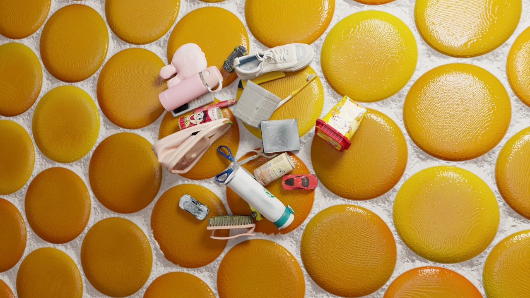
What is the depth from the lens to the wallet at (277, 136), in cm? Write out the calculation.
Edge pixels: (261, 137), (298, 132)
Physical span across the view ≈ 11.0 cm
Span in pixels = sqrt((298 - 261)^2 + (137 - 132)^2) = 37 px
Focal length ≈ 380 px
Distance = focal length * physical span / span in pixels = 380 * 11.0 / 37 = 113.0 cm
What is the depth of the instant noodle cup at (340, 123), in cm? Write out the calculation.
Edge pixels: (354, 101), (327, 142)
Physical span across the view ≈ 13.9 cm
Span in pixels = sqrt((354 - 327)^2 + (142 - 101)^2) = 49 px
Distance = focal length * physical span / span in pixels = 380 * 13.9 / 49 = 107.8 cm
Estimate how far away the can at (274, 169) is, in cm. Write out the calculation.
Edge pixels: (255, 178), (291, 158)
Physical span across the view ≈ 12.3 cm
Span in pixels = sqrt((291 - 255)^2 + (178 - 158)^2) = 41 px
Distance = focal length * physical span / span in pixels = 380 * 12.3 / 41 = 114.0 cm
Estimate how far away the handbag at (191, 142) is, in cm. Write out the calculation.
Edge pixels: (158, 161), (231, 124)
Physical span across the view ≈ 24.4 cm
Span in pixels = sqrt((231 - 158)^2 + (161 - 124)^2) = 82 px
Distance = focal length * physical span / span in pixels = 380 * 24.4 / 82 = 113.1 cm
